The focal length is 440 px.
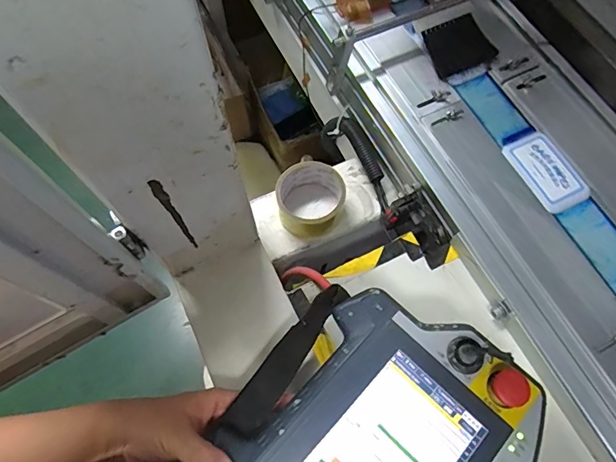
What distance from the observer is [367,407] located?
35.2 centimetres

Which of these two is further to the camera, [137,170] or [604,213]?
[604,213]

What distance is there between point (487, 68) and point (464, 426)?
1.395 ft

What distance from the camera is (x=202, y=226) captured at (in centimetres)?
38.8

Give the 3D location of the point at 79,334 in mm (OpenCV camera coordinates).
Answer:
(-206, 93, 400)

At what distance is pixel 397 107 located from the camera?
543 millimetres

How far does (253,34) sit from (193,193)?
4.106 feet

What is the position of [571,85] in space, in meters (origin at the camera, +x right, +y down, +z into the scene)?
(0.327, -0.180, 0.550)

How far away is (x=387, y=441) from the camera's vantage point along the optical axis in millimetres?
343

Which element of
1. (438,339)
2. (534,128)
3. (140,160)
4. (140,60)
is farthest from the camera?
(534,128)

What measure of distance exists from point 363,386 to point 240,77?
1.315m

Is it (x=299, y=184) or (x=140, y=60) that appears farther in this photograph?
(x=299, y=184)

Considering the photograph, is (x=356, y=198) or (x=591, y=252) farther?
(x=356, y=198)

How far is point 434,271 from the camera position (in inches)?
19.65

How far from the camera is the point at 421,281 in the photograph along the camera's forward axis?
1.627 ft

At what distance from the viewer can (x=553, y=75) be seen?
0.551m

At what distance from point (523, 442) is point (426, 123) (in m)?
0.348

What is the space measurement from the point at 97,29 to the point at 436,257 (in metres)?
0.409

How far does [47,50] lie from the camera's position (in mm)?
190

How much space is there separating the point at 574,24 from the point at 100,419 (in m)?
0.751

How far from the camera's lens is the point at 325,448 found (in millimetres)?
339

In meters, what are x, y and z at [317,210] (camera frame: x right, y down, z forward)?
(0.012, -0.028, 0.594)

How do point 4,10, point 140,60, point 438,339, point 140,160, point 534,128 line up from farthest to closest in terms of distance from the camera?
1. point 534,128
2. point 438,339
3. point 140,160
4. point 140,60
5. point 4,10
